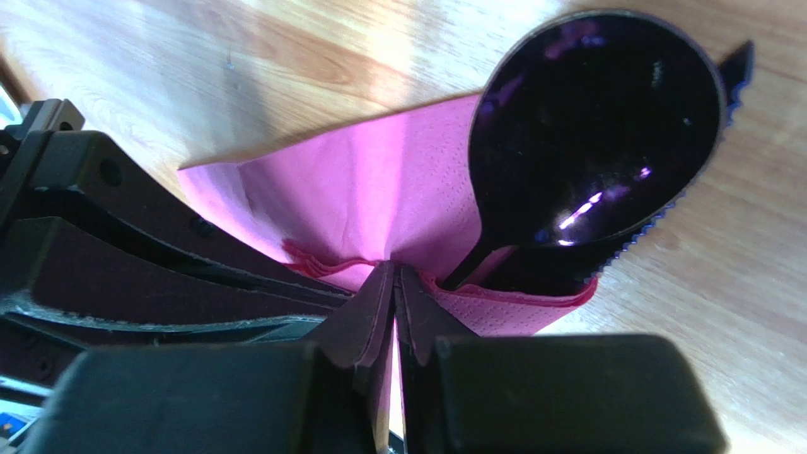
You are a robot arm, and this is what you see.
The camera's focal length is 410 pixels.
distance left right from fingers to the spoon at (601,117)? -> right: 0.038 meters
The spoon at (601,117) is how far from the camera? -> 0.074 meters
